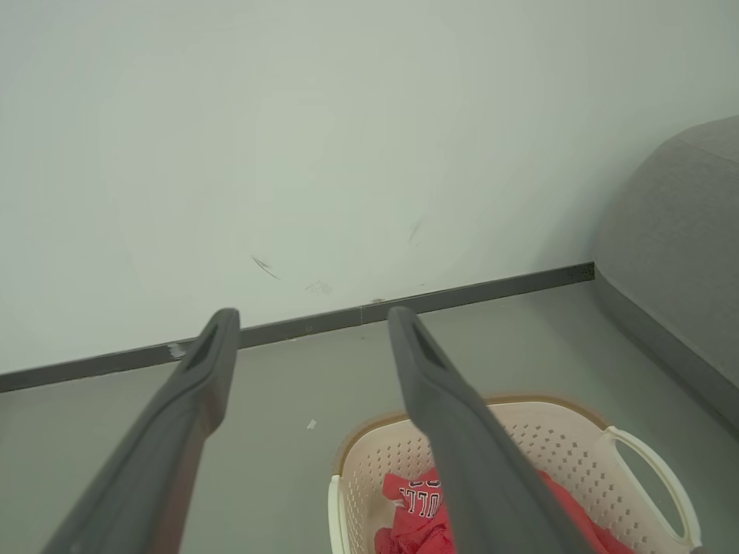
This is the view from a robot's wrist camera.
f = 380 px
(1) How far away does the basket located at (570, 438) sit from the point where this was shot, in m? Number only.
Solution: 0.439
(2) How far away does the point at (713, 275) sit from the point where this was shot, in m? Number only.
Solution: 0.481
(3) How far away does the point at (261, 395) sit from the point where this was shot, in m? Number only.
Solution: 0.621
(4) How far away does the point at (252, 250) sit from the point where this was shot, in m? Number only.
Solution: 0.596
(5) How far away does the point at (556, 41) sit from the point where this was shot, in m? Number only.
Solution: 0.510
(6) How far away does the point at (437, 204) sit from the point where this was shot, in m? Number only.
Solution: 0.624
